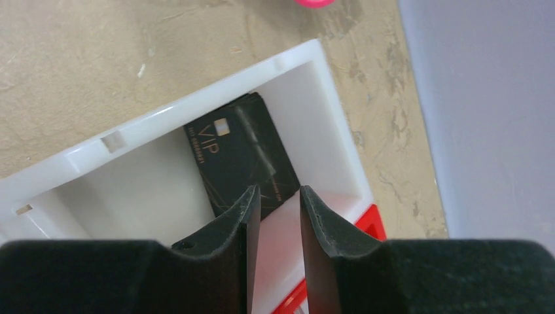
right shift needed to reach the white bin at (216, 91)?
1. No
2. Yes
1.
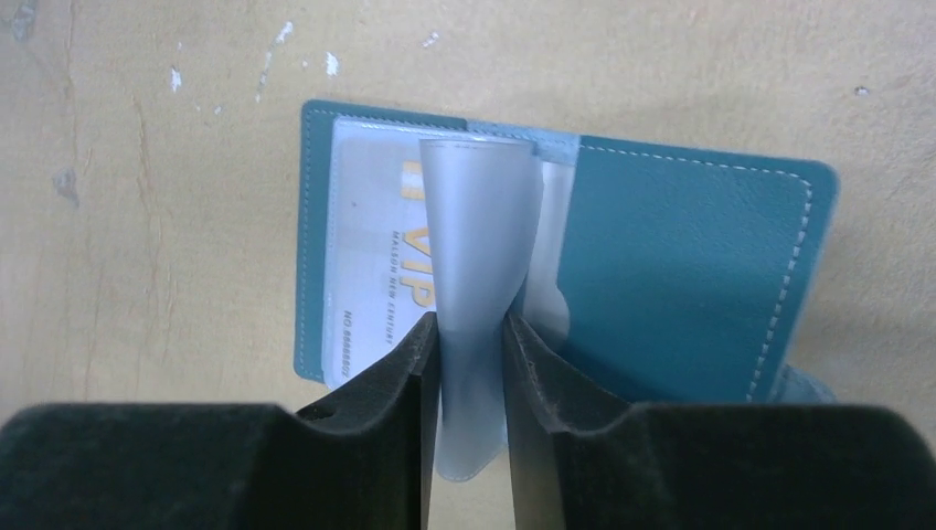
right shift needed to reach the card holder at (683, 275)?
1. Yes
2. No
1.
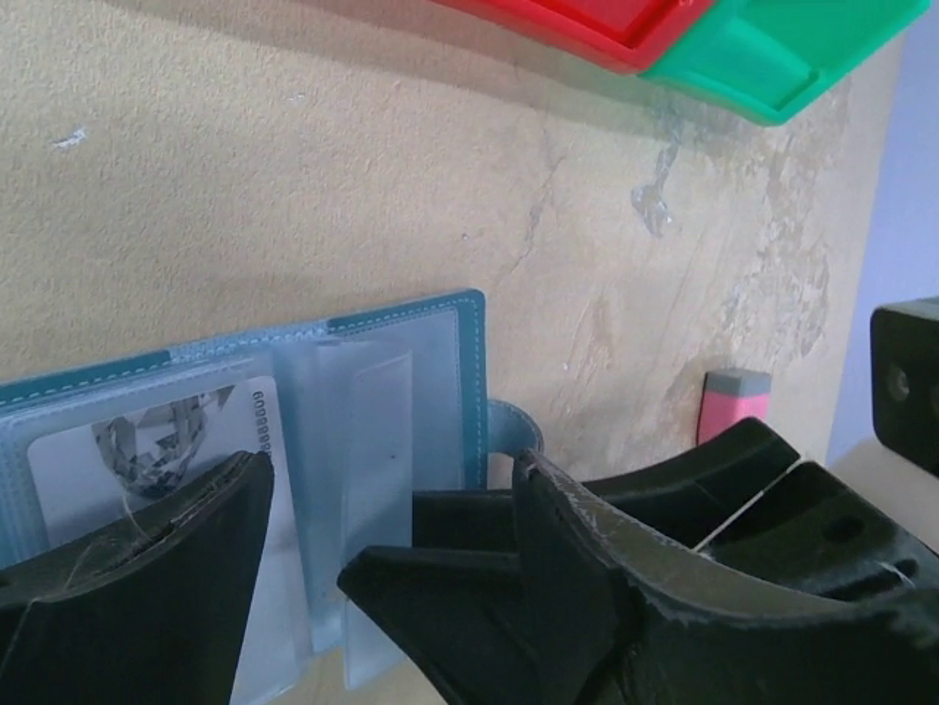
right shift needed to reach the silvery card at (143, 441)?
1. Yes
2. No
2.
